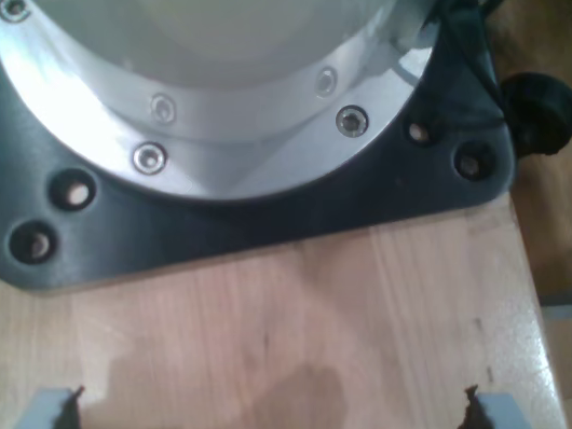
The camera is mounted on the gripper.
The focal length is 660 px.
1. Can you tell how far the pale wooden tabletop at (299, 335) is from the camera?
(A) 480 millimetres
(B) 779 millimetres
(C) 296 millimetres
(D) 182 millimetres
D
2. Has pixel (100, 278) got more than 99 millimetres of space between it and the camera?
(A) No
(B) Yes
B
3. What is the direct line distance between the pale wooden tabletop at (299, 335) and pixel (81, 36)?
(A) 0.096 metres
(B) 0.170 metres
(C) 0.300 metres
A
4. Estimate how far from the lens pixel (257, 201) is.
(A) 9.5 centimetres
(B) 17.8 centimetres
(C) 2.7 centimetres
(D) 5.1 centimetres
B
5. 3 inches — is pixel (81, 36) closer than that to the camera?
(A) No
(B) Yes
A
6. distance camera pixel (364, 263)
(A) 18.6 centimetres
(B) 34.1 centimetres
A
